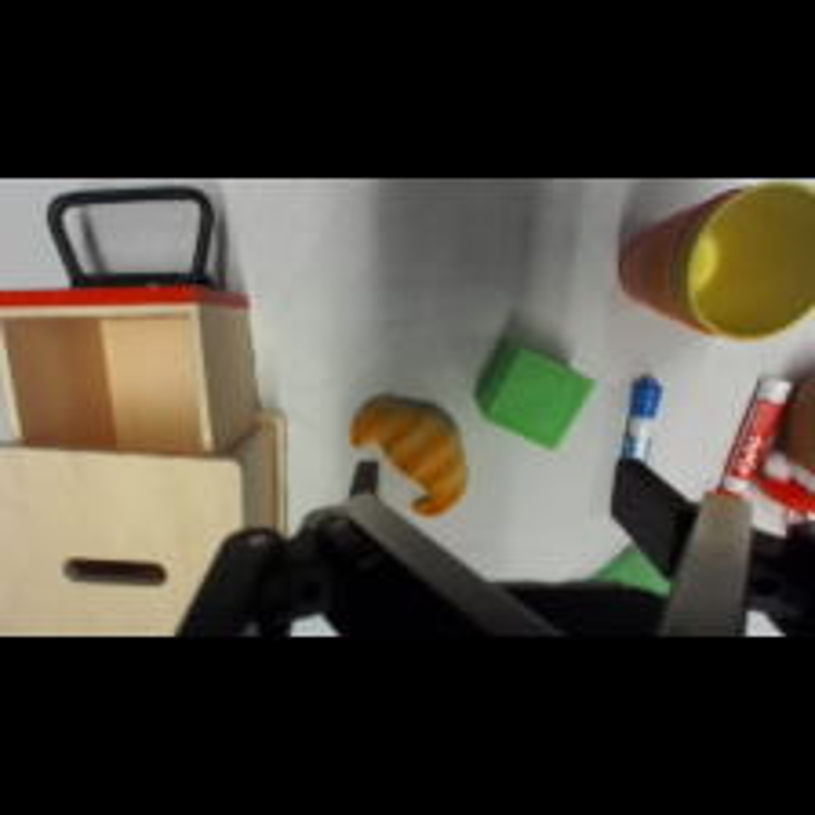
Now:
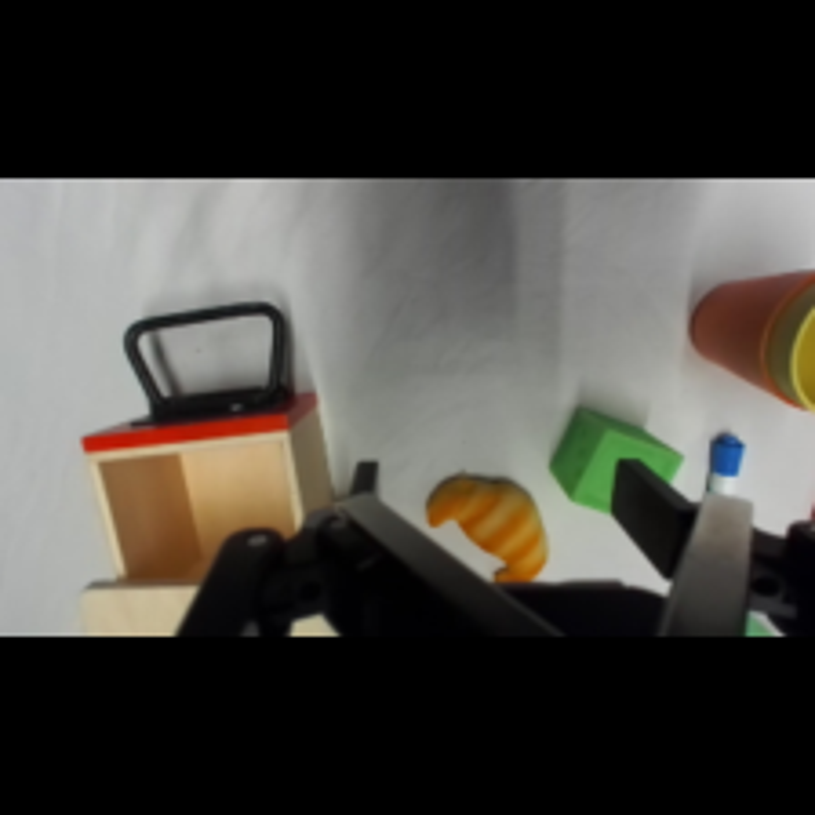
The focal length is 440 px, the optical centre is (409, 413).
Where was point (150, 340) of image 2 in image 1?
[79, 221]
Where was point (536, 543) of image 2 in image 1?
[455, 468]
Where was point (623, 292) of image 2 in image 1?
[556, 224]
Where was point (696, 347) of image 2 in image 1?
[624, 288]
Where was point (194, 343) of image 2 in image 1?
[126, 232]
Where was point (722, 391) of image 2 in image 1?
[645, 335]
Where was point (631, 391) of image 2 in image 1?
[558, 326]
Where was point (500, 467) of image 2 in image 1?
[425, 391]
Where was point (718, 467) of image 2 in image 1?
[637, 410]
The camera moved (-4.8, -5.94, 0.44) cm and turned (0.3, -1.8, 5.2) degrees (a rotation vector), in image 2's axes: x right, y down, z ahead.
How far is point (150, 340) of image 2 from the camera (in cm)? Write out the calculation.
Same point in image 1: (79, 221)
Lens distortion: small
Corrected for the turn = (79, 221) rotated by (-0.3, 1.8, -5.2) degrees = (85, 257)
Shift in y = 257 − 340 = -83 px
Pixels from centre = 257 − 413 = -156 px
Depth = (focal length × move down − pixels from centre × move ahead) / shift = (440 × (-5.94) − (-156) × 0.44) / (-83) = (-2613.6 − (-68.64)) / (-83) = -2544.96 / (-83) = 30.7 cm
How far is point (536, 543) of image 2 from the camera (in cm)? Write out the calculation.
Same point in image 1: (455, 468)
Lens distortion: small
Corrected for the turn = (455, 468) rotated by (-0.3, 1.8, -5.2) degrees = (474, 466)
Shift in y = 466 − 543 = -77 px
Pixels from centre = 466 − 413 = 53 px
Depth = (focal length × move down − pixels from centre × move ahead) / shift = (440 × (-5.94) − 53 × 0.44) / (-77) = (-2613.6 − 23.32) / (-77) = -2636.92 / (-77) = 34.2 cm
